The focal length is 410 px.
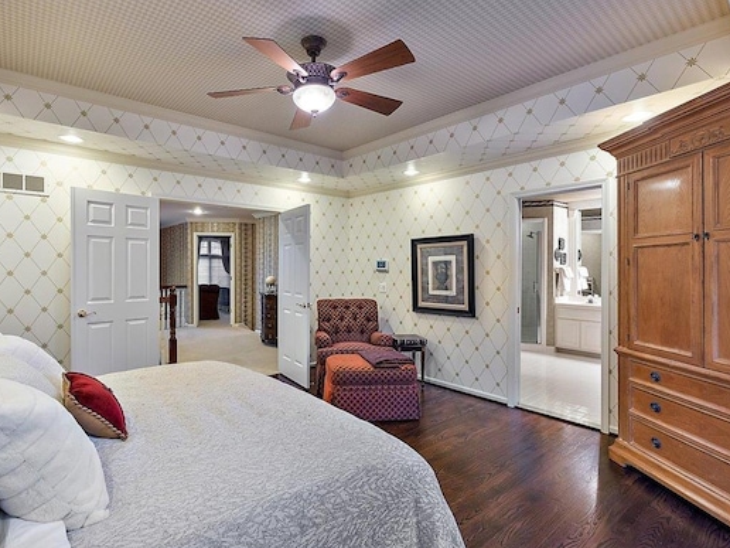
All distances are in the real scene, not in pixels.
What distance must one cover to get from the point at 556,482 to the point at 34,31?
419cm

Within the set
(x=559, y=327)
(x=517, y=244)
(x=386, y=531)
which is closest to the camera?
(x=386, y=531)

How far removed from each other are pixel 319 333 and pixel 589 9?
11.1 feet

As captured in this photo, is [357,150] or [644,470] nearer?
[644,470]

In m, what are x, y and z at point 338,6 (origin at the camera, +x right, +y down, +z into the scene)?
(-0.15, -1.44, 2.15)

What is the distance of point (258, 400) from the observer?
1973 mm

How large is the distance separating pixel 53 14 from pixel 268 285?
5.48 m

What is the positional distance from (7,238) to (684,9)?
4858 mm

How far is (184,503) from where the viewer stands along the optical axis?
3.70 feet

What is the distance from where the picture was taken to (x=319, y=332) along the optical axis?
14.5 ft

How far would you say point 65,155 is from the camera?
3360 millimetres

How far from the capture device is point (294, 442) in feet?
5.01

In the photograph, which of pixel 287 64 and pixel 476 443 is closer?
pixel 287 64

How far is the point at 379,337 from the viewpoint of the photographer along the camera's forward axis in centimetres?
441

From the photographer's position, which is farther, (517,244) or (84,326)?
(517,244)

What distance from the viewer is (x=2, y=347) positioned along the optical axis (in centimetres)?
166

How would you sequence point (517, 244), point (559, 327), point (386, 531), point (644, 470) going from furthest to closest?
point (559, 327) > point (517, 244) > point (644, 470) > point (386, 531)

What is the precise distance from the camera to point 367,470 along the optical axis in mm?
1403

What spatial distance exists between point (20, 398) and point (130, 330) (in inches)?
113

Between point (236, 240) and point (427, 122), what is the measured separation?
19.5 feet

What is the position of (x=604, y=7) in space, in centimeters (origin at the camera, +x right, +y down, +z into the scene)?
(129, -144, 229)

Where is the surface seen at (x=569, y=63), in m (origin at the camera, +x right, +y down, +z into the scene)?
(1.39, -1.45, 2.89)

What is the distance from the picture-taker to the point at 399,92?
3292mm
